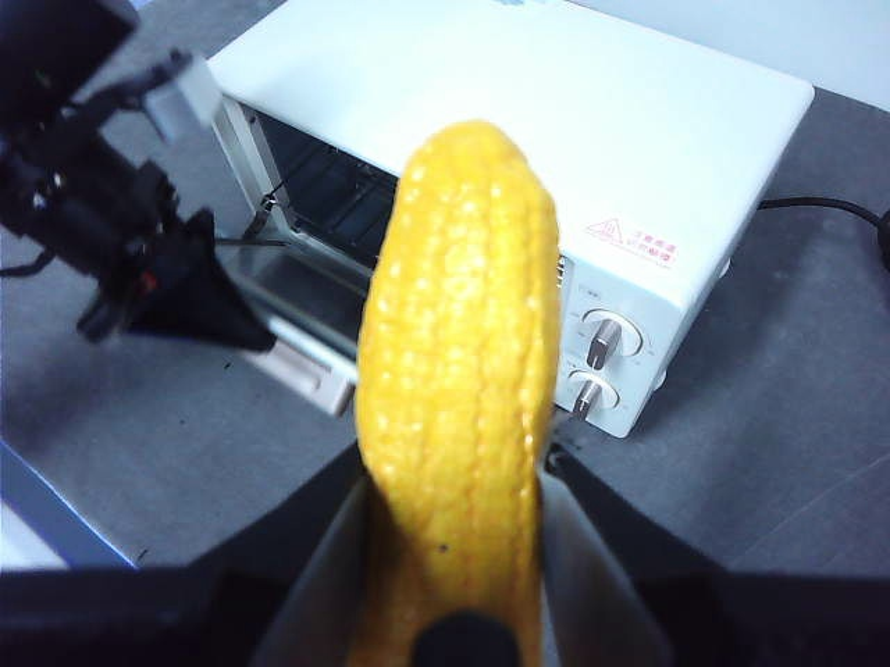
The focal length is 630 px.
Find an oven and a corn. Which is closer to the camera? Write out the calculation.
Oven: pixel (556, 111), depth ≈ 40.2 cm
Corn: pixel (459, 360), depth ≈ 10.3 cm
Depths: 10.3 < 40.2
Answer: corn
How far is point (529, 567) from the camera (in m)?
0.108
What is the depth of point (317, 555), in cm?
8.5
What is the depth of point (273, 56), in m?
0.445
